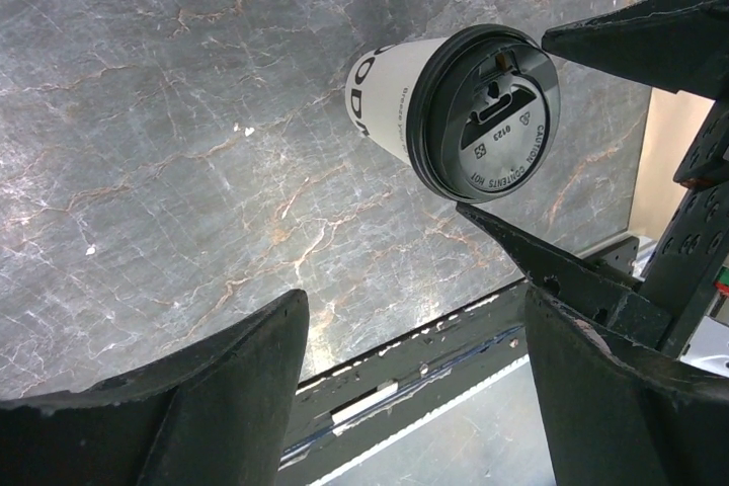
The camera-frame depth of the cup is 8 inches.
